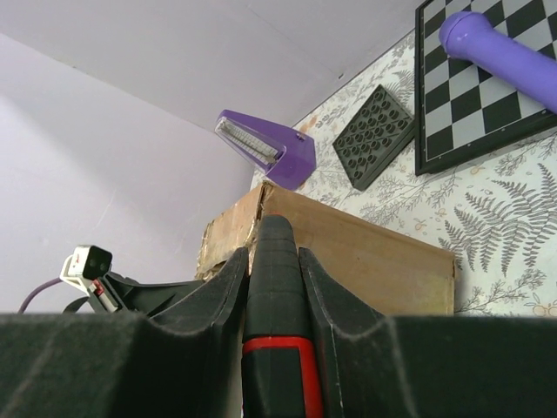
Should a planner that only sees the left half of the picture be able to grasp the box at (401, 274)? no
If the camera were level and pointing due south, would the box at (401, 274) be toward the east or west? west
